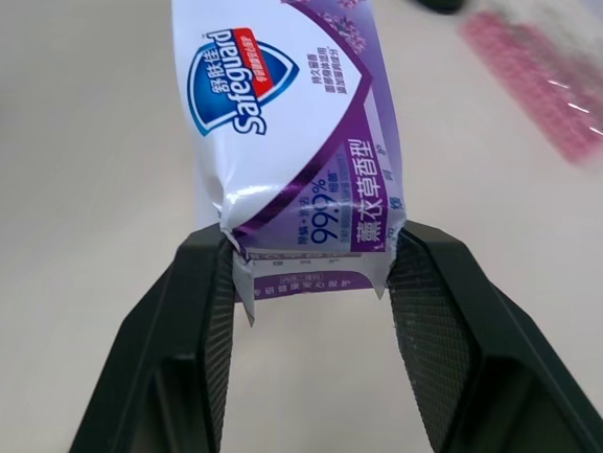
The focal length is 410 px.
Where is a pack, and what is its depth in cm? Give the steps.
Position in the image: (285, 98)
Edge pixels: (194, 142), (391, 98)
Apparent size = √((391 − 194)² + (142 − 98)²) = 202 px
Actual size ≈ 4.7 cm
Depth = focal length × actual size ÷ apparent size = 410 × 4.7 ÷ 202 = 9.5 cm
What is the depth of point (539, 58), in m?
0.321
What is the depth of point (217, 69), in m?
0.097
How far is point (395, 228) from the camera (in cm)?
8.4
